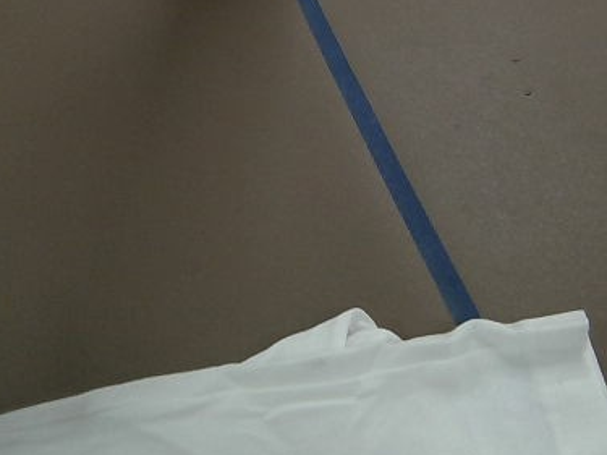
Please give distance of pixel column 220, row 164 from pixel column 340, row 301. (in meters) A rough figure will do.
Approximately 0.09m
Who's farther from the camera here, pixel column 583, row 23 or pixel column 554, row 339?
Pixel column 583, row 23
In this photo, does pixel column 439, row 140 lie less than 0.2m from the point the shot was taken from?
No
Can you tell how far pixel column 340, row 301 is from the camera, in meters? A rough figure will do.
Approximately 0.31m
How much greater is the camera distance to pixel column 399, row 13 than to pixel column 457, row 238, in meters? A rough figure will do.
Approximately 0.07m
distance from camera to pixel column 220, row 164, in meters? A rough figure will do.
Approximately 0.36m
